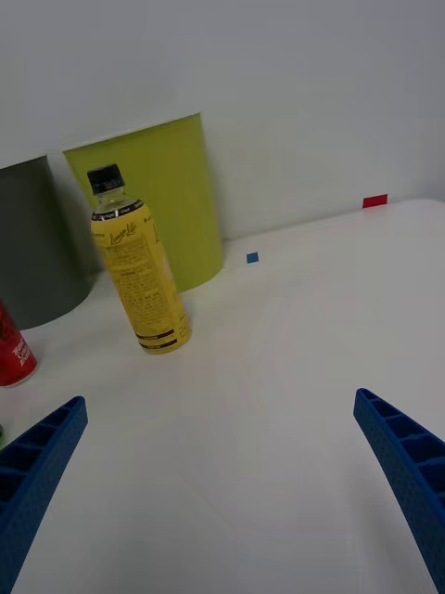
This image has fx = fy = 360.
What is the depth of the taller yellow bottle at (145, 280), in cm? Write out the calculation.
Actual size ~ 20.4 cm
Endpoints: (97, 168), (175, 348)
Size in pixels = sqrt((175 - 97)**2 + (348 - 168)**2) = 196 px
Distance from the camera = focal length * actual size / size in pixels = 360 * 20.4 / 196 = 37.5 cm
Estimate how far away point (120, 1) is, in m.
0.503
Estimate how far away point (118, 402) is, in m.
0.363
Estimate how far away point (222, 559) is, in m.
0.218
